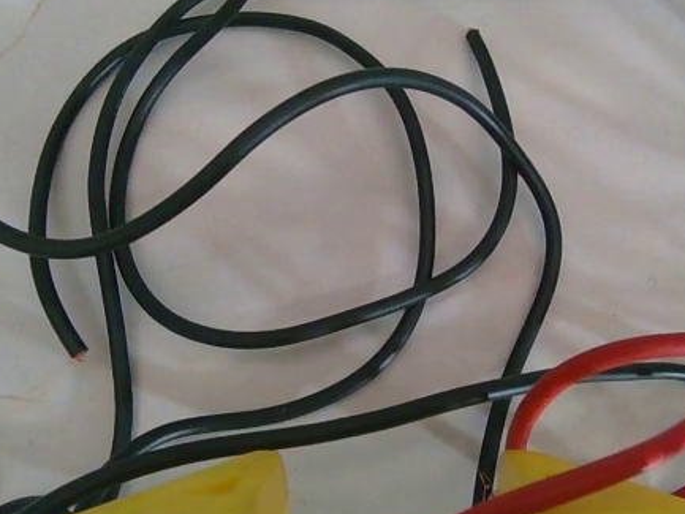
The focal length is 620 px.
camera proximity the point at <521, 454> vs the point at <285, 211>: The point at <521, 454>.
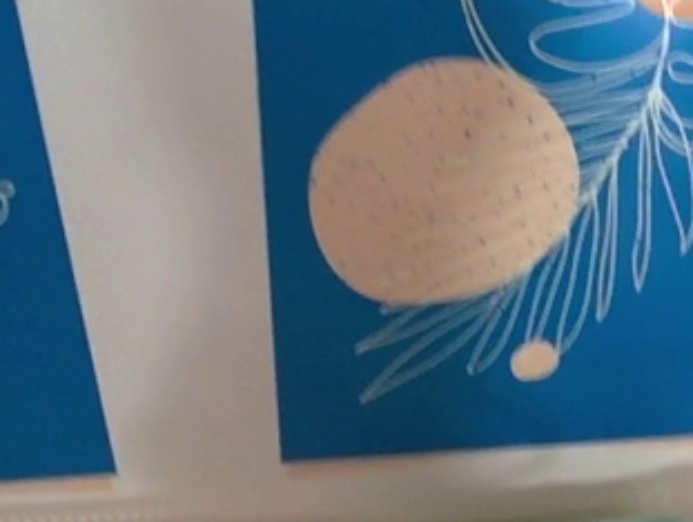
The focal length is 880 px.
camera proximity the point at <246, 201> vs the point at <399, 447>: The point at <246, 201>.
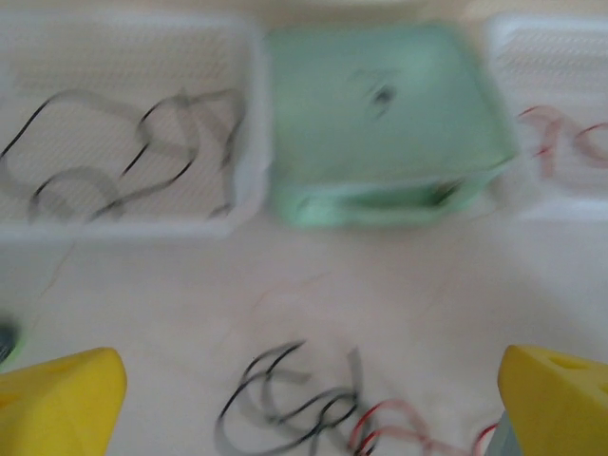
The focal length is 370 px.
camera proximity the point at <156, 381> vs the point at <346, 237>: The point at <156, 381>.
